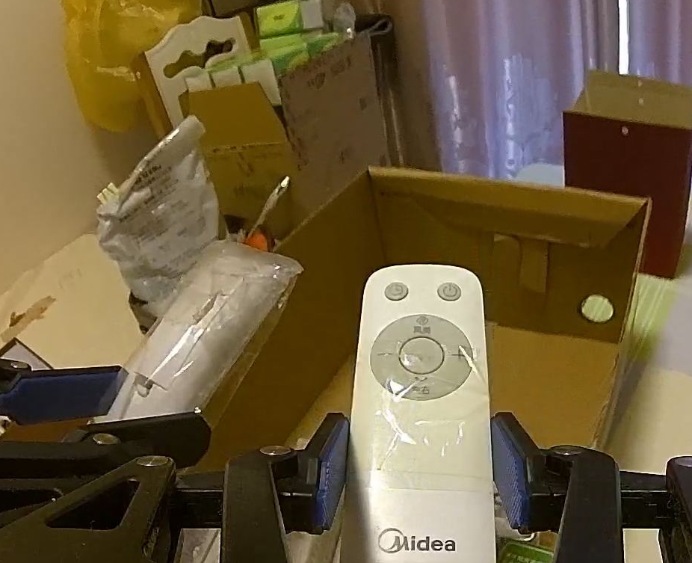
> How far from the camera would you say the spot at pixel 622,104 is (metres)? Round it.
0.39
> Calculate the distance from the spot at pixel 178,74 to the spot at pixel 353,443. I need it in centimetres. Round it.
129
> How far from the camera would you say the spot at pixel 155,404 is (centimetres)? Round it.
18
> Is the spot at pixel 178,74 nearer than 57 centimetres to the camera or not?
No.
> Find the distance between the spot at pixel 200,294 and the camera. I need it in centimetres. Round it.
21
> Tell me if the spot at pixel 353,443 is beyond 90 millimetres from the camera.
Yes.
